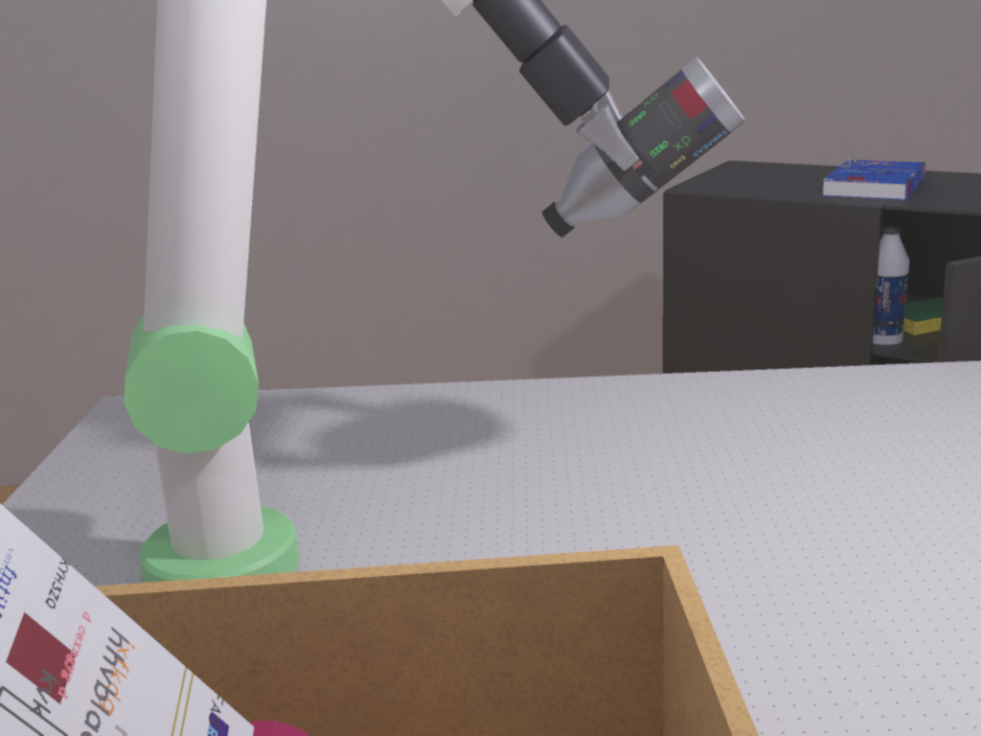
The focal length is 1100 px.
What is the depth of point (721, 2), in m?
3.145
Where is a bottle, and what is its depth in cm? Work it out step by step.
Pixel: (656, 144)
Endpoints: (549, 225), (721, 88)
Span in the image = sqrt((721 - 549)**2 + (225 - 88)**2) = 220 px
Actual span ~ 18.6 cm
Depth = focal length * actual span / span in the image = 1100 * 18.6 / 220 = 93.0 cm
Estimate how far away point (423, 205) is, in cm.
315.6
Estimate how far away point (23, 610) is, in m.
0.455
